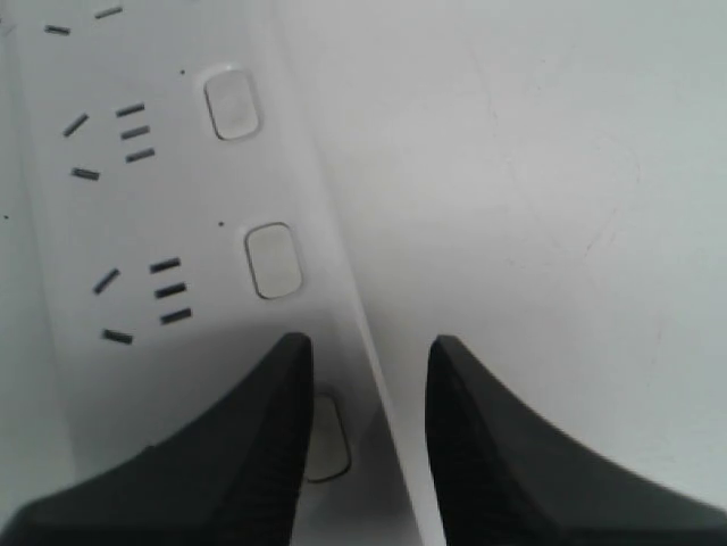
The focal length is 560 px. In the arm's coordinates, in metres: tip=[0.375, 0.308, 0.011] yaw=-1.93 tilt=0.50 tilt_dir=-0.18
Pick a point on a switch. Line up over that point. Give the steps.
Switch: at (329, 438)
Spot straight below the gripper: (370, 404)
Error right in the image ≈ -0.008 m
Error up in the image ≈ -0.007 m
Image right, in the arm's axes = (cos(yaw), sin(yaw)) = (cos(-1.93), sin(-1.93)) = (-0.352, -0.936)
Image up, in the arm's axes = (-sin(yaw), cos(yaw)) = (0.936, -0.352)
Move = error right × image right + error up × image up = -0.008 × (-0.352, -0.936) + (-0.007) × (0.936, -0.352) = (-0.004, 0.010) m
Target = tip + move = (0.375, 0.308) + (-0.004, 0.010) = (0.371, 0.318) m
Distance to move = √((-0.004)² + 0.010²) = 0.011 m
Lined up before moving (within 0.02 m)? 0.011 < 0.02, so yes
